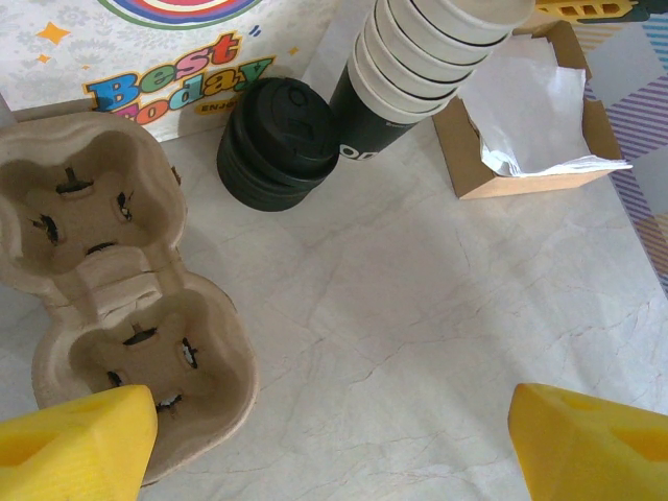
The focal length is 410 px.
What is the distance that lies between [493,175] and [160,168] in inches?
11.94

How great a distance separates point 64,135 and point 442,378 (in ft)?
1.16

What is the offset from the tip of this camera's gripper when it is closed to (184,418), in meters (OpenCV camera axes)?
(-0.085, 0.063, 0.147)

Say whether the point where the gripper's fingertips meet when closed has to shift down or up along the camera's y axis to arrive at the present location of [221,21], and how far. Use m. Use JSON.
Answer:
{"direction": "up", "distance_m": 0.173}

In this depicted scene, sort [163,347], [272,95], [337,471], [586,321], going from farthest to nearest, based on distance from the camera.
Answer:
[586,321]
[337,471]
[272,95]
[163,347]

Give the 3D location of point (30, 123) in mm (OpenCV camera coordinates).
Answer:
(-173, -75, 236)

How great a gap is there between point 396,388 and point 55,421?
12.79 inches

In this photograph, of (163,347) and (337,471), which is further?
(337,471)

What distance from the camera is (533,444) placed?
0.08 m

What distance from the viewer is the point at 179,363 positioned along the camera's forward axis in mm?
272

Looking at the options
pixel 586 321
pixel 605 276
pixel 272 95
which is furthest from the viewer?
pixel 605 276

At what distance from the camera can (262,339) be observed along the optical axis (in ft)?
1.09

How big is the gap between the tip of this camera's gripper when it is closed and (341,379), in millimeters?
266

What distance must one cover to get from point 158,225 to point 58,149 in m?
0.07

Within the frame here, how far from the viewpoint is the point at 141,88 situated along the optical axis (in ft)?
0.88

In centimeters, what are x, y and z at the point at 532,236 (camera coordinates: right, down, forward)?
(23.9, -1.8, 47.6)

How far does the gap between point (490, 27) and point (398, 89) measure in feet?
0.23

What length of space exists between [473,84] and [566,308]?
0.28 meters

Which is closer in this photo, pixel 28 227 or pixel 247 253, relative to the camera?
pixel 28 227

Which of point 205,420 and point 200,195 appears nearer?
point 205,420

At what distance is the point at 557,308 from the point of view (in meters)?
0.46

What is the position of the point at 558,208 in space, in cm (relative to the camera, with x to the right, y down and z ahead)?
(28.7, -5.4, 50.5)

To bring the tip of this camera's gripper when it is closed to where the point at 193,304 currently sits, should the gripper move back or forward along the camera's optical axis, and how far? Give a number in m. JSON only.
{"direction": "forward", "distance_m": 0.165}

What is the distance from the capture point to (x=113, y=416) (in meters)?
0.08

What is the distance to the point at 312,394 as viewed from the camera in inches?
13.25

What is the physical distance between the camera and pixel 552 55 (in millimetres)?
532

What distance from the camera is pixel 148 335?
0.27 m
